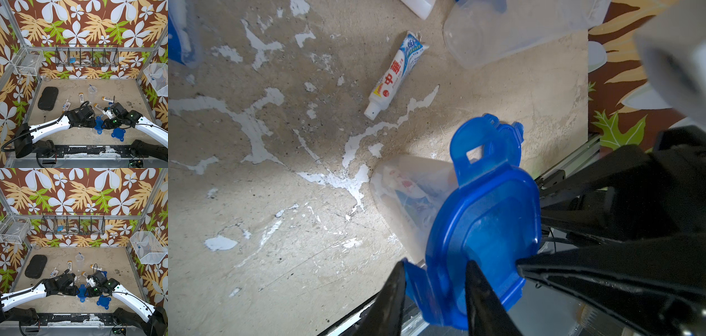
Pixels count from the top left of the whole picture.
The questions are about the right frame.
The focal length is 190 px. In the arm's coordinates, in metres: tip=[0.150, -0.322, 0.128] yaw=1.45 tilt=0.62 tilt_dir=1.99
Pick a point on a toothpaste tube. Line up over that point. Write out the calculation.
Toothpaste tube: at (395, 75)
Spot straight below the gripper: (436, 272)
Gap right in the image ≈ 0.025 m (as if seen from straight overhead; perspective puts the point's pixel left of the landing spot)
Gap up in the image ≈ 0.117 m
Image right, in the arm's axes = (cos(yaw), sin(yaw)) = (cos(1.45), sin(1.45)) = (0.121, 0.993)
Image up, in the arm's axes = (-sin(yaw), cos(yaw)) = (-0.993, 0.121)
Move = gap right * image right + gap up * image up = 0.025 * (0.121, 0.993) + 0.117 * (-0.993, 0.121) = (-0.113, 0.039) m
New position = tip + move = (0.150, -0.322) + (-0.113, 0.039) = (0.037, -0.283) m
Distance to move = sqrt((-0.113)^2 + 0.039^2) = 0.120 m
Lined up before moving (within 0.02 m)? 0.120 >= 0.02, so no
